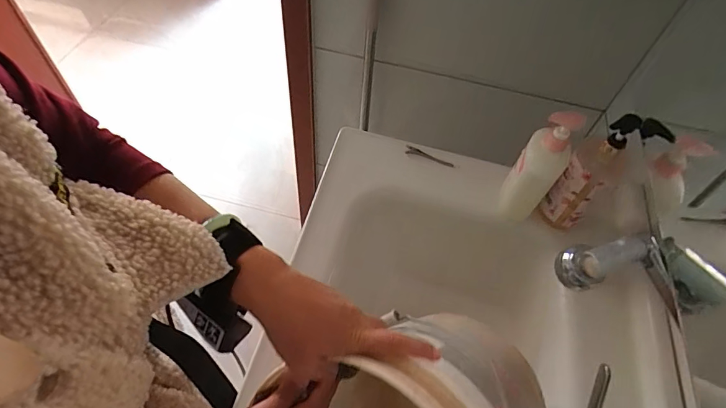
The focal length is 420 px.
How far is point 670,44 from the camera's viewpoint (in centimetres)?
82.8

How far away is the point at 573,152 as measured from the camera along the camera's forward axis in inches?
22.28

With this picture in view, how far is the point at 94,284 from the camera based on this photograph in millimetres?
230

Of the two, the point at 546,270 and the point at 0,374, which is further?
the point at 546,270

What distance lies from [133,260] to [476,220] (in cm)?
52.4

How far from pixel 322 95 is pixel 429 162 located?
0.583 m

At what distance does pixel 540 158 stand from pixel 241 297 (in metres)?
0.462

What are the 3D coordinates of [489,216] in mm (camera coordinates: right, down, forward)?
(205, 20, 673)

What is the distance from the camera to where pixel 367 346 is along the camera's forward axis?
0.344 meters

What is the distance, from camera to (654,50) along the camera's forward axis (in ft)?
2.751

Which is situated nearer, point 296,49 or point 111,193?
point 111,193

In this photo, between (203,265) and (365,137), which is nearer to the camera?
(203,265)

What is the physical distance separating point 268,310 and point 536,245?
1.517ft

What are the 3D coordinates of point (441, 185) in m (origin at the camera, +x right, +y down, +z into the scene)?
(0.133, -0.032, 0.704)

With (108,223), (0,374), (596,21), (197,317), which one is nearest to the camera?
(0,374)

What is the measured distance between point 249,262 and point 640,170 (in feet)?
1.680

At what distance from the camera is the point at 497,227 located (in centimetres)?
66.7

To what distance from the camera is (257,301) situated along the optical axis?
33.6 centimetres

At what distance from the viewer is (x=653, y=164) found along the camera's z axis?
1.830 ft

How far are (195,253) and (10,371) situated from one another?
0.440 ft

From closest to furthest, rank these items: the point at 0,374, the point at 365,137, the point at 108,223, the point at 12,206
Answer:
the point at 0,374 < the point at 12,206 < the point at 108,223 < the point at 365,137

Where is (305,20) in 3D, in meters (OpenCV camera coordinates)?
(-0.120, -0.386, 0.871)

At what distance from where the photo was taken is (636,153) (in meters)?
0.532
